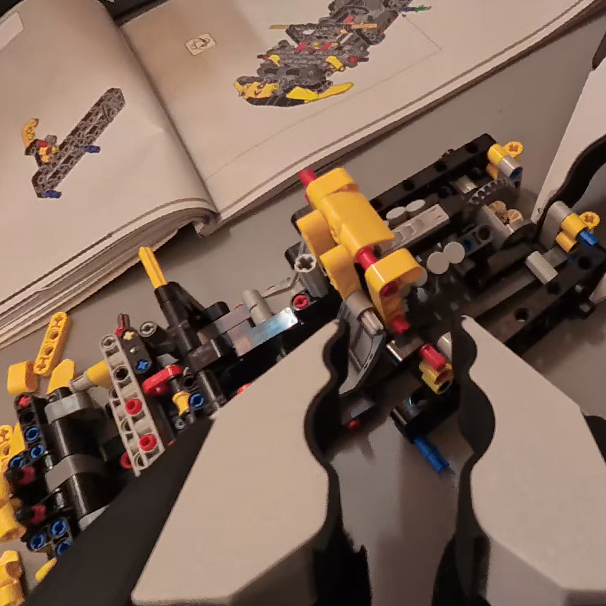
How much larger is the depth of the spot at (65, 2) than that of the spot at (586, 529)?
A: 11.0 in
B: 34.9 in
C: 62.1 in
D: 19.6 in

A

Pick the farther one: the spot at (150, 40) or the spot at (587, 219).
A: the spot at (587, 219)
B: the spot at (150, 40)

B

What's the distance from my viewpoint to the spot at (122, 482)?
A: 7.7 in
B: 11.2 in
C: 16.2 in
D: 23.5 in

A

Which one is deeper in the image, the spot at (318, 416) or the spot at (110, 123)?
A: the spot at (318, 416)
B: the spot at (110, 123)

B

From the spot at (65, 2), how far is the spot at (122, 482)?
A: 23.7 in
B: 11.3 in
C: 7.8 in
D: 16.4 in

B

